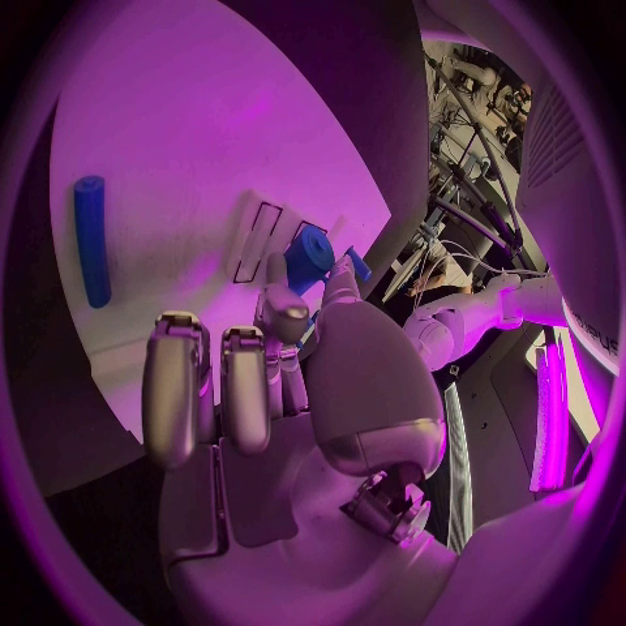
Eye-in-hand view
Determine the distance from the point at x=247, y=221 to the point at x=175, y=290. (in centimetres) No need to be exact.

6

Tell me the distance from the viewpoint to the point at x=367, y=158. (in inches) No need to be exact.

6

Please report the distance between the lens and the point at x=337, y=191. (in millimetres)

154

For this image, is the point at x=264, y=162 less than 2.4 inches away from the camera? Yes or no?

No

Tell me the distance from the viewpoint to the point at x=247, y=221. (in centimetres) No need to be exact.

11

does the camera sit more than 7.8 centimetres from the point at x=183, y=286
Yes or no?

Yes

